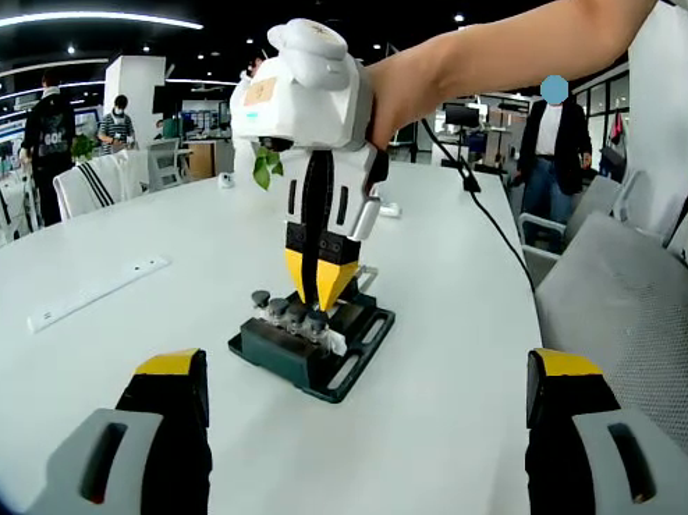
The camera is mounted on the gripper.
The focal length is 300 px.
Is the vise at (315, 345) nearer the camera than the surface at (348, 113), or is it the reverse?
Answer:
surface at (348, 113)
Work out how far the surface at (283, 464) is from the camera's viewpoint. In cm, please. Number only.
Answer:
18.7
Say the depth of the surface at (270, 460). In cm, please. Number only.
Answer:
18.9
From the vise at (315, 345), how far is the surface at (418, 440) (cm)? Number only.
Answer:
12.5
